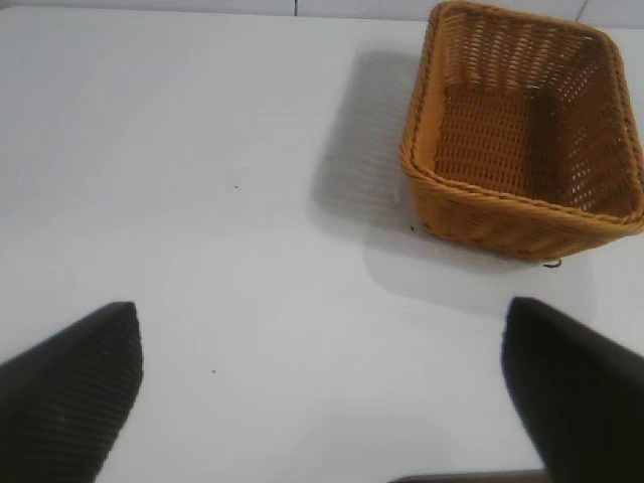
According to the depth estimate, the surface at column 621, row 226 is 0.371 m from the camera.
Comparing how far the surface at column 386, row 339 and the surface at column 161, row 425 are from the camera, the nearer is the surface at column 161, row 425.
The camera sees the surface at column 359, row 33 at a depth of 0.667 m.
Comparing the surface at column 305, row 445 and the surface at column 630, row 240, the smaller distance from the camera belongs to the surface at column 305, row 445.
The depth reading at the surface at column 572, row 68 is 0.556 m.
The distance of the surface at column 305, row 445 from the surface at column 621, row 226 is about 0.268 m.
